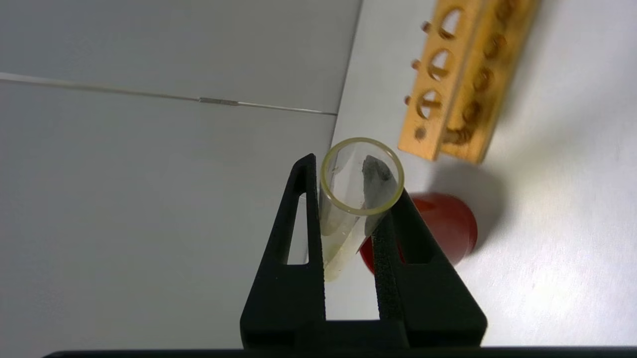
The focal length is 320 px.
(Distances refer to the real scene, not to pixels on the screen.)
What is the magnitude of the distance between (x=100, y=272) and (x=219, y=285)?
6.15 inches

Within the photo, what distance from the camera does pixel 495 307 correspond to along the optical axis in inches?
11.78

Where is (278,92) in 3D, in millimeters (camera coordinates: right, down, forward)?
(-46, -106, 405)

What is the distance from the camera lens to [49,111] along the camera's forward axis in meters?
0.29

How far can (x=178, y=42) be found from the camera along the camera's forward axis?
1.060ft

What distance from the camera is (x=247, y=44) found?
0.36 metres

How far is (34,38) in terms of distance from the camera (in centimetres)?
26.6

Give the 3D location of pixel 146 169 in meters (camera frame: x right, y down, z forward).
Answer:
(-0.186, -0.008, 0.352)

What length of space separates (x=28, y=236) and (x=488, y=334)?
0.46 m

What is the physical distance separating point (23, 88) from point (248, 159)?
0.23 metres

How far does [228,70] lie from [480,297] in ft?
1.16

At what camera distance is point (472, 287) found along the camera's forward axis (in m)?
0.32

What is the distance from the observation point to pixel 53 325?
1.174 feet

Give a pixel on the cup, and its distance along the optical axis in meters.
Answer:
(448, 228), 0.285 meters

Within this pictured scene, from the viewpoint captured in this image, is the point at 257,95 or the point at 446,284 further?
the point at 257,95

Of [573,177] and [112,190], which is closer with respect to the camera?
[573,177]

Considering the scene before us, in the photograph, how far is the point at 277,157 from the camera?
44.0 cm

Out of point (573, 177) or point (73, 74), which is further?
point (73, 74)
